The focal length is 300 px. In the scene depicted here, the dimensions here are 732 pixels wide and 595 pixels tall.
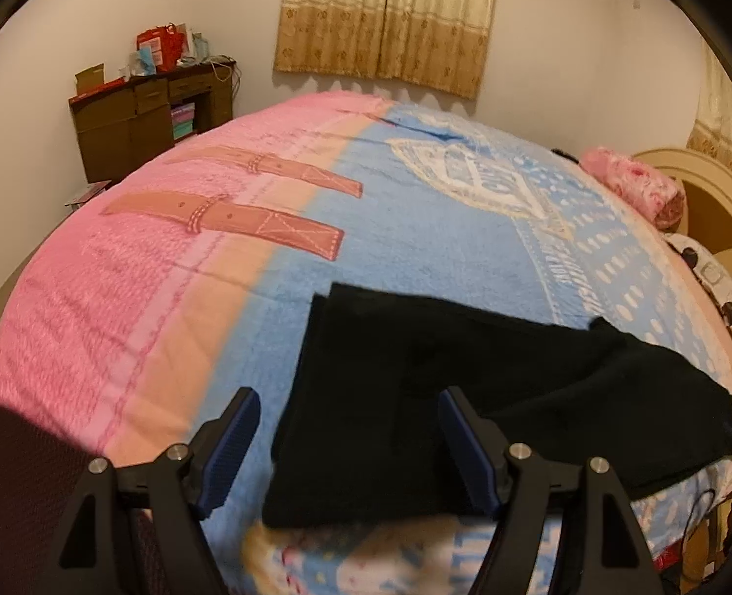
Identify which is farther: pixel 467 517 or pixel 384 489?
pixel 467 517

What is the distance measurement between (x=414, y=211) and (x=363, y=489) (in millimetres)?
289

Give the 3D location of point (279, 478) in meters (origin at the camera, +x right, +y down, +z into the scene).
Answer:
(-0.037, 0.079, 0.110)

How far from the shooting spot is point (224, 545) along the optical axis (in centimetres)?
10.0

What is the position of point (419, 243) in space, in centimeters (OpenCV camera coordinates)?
(5.1, -5.2, 28.1)

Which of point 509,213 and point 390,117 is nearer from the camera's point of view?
point 509,213

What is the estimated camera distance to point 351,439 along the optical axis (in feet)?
0.419

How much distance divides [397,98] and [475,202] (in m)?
1.996

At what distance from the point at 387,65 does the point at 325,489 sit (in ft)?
7.579

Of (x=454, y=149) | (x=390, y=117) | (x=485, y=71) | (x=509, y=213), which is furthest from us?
(x=485, y=71)

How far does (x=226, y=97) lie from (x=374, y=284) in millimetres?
2381

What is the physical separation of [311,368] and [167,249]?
0.534 feet

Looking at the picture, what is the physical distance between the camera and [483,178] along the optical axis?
47.8 cm

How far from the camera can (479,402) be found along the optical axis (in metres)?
0.148

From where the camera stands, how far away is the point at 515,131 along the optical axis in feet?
6.147

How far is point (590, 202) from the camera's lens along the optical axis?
1.995 feet

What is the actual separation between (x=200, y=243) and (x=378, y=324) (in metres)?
0.161

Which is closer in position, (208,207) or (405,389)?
(405,389)

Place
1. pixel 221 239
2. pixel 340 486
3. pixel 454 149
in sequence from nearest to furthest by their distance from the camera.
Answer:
1. pixel 340 486
2. pixel 221 239
3. pixel 454 149

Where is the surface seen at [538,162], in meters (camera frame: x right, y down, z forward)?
(0.580, -0.455, 0.806)

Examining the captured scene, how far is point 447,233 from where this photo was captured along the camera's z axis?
0.307 metres

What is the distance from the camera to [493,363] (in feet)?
0.545

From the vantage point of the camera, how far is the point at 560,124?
1725 mm
